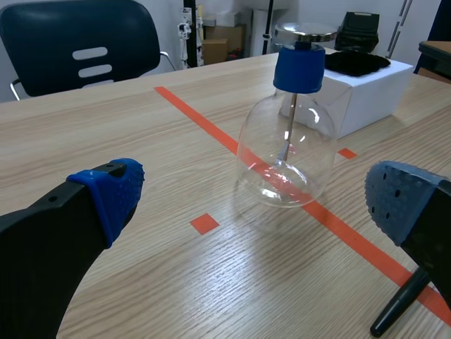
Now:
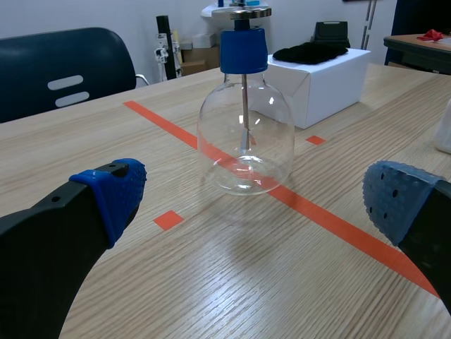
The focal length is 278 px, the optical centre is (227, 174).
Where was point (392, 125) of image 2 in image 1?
[424, 146]
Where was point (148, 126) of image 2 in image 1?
[180, 118]
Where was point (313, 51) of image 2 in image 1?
[356, 62]
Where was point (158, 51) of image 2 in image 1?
[182, 26]
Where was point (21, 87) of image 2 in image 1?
[47, 54]
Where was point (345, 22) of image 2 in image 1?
[377, 15]
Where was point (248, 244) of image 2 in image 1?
[281, 259]
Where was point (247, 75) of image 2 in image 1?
[299, 94]
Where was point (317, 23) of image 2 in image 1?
[347, 13]
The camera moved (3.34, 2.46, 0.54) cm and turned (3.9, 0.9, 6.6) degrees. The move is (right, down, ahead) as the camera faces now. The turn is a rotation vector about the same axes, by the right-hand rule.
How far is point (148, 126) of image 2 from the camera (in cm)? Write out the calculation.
Match in image 1: (180, 118)
Lens distortion: small
Without the rotation = (180, 118) rotated by (-3.9, -0.9, -6.6) degrees = (171, 143)
Parallax in x = 171 − 148 = 23 px
Pixels from centre = 171 − 227 = -56 px
Depth = (focal length × move right − pixels from centre × move ahead) ÷ parallax = (278 × 3.34 − (-56) × 0.54) ÷ 23 = (928.52 − (-30.24)) ÷ 23 = 958.76 ÷ 23 = 41.7 cm
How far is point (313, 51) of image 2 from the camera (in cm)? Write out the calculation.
Match in image 1: (356, 62)
Lens distortion: small
Without the rotation = (356, 62) rotated by (-3.9, -0.9, -6.6) degrees = (335, 71)
Parallax in x = 335 − 313 = 22 px
Pixels from centre = 335 − 227 = 108 px
Depth = (focal length × move right − pixels from centre × move ahead) ÷ parallax = (278 × 3.34 − 108 × 0.54) ÷ 22 = (928.52 − 58.32) ÷ 22 = 870.2 ÷ 22 = 39.6 cm
